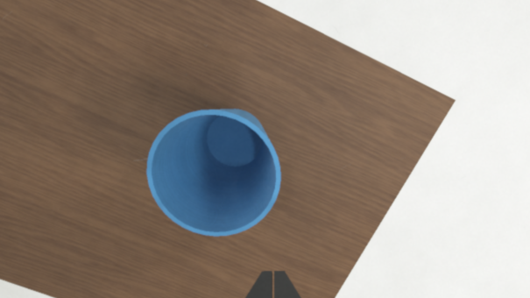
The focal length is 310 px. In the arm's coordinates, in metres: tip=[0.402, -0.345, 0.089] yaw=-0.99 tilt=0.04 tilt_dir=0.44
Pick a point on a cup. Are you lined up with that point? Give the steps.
Cup: at (214, 172)
Spot straight below the gripper: (273, 192)
Gap right in the image ≈ -0.054 m
Gap up in the image ≈ -0.013 m (as if seen from straight overhead; perspective puts the point's pixel above the landing spot)
Image right, in the arm's axes = (cos(yaw), sin(yaw)) = (cos(-0.99), sin(-0.99)) = (0.549, -0.836)
Image up, in the arm's axes = (-sin(yaw), cos(yaw)) = (0.836, 0.549)
Move = gap right * image right + gap up * image up = -0.054 * (0.549, -0.836) + (-0.013) * (0.836, 0.549) = (-0.041, 0.038) m
Goal = tip + move = (0.402, -0.345) + (-0.041, 0.038) = (0.361, -0.307) m
Length of the move = sqrt((-0.041)^2 + 0.038^2) = 0.056 m
Lined up (within 0.02 m)? 0.056 >= 0.02, so no
